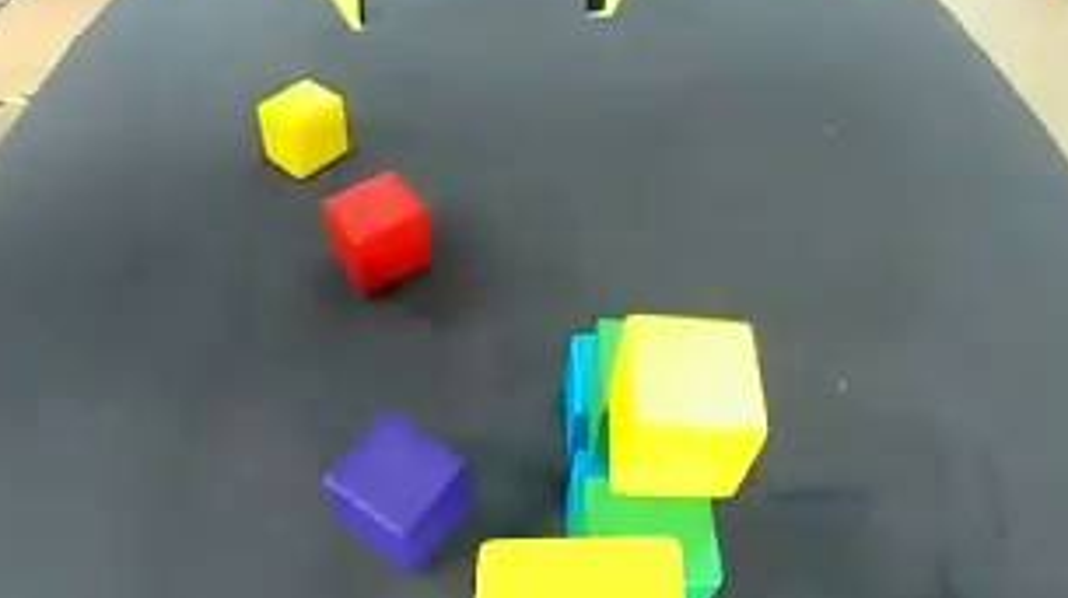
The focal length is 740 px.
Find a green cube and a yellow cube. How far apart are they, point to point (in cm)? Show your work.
Green cube: at (698, 522), depth ≈ 17.2 cm
Yellow cube: at (691, 424), depth ≈ 15.2 cm
Offset across the image ≈ 2.5 cm
Depth offset = 17.2 - 15.2 = 2.0 cm
Distance = √(offset across the image² + depth offset²) = √(2.5² + 2.0²) = 3.2 cm
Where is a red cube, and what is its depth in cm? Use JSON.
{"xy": [379, 222], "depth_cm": 26.1}
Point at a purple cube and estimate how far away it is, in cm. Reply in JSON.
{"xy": [400, 494], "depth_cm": 19.9}
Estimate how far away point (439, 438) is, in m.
0.245
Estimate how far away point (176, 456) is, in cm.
22.6
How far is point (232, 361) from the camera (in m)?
0.251
